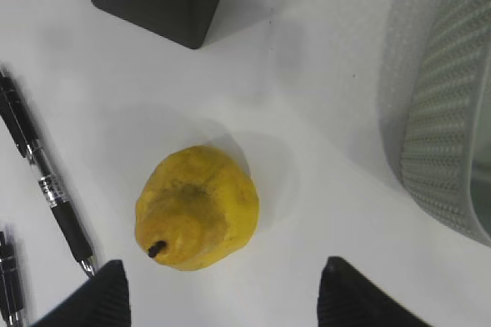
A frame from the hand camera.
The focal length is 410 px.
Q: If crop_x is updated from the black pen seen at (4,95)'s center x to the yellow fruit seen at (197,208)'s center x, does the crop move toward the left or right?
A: right
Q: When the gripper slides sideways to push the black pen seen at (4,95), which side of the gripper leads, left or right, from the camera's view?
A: left
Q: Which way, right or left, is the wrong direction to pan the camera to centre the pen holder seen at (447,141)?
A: left
